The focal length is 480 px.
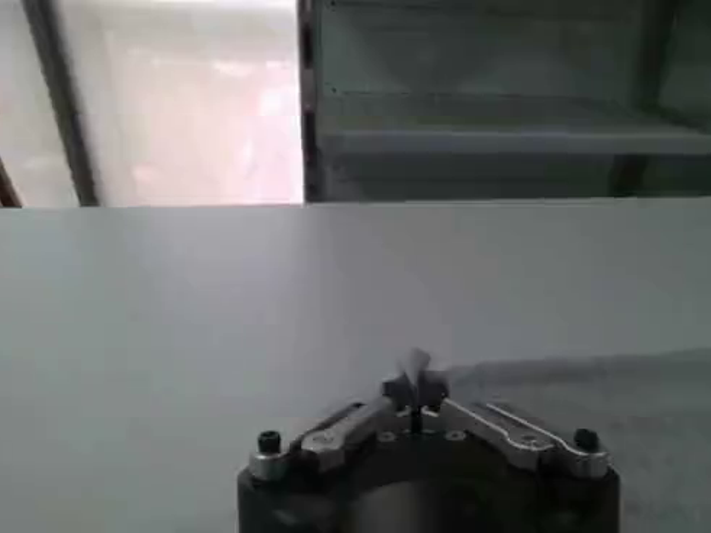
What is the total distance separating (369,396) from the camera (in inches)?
8.74

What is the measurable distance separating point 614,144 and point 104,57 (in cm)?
135.4

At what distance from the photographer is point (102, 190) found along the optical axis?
5.111 ft

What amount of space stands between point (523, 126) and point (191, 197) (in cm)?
104.5

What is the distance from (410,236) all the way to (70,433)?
0.255 meters

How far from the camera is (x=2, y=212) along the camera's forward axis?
403 millimetres

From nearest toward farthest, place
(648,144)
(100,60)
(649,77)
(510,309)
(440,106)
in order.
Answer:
(510,309) → (648,144) → (440,106) → (649,77) → (100,60)

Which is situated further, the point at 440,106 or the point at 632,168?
the point at 632,168

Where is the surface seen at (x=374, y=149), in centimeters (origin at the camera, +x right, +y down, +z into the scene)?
(3.8, -22.9, 94.3)

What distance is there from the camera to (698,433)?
199 mm

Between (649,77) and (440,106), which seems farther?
(649,77)

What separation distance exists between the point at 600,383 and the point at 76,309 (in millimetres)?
289

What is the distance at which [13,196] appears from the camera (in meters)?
1.240

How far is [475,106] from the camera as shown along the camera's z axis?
1.154 m

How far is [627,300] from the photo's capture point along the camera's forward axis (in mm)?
298

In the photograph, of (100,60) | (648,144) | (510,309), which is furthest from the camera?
(100,60)

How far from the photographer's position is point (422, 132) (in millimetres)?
957

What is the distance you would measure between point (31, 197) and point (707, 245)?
1.784 metres

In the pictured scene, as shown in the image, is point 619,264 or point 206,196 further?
point 206,196

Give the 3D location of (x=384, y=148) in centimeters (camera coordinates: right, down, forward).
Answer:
(5.8, -23.2, 94.4)

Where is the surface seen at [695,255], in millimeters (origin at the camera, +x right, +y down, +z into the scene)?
(267, -9, 357)

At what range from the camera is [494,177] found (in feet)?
4.448

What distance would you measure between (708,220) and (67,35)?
1573mm
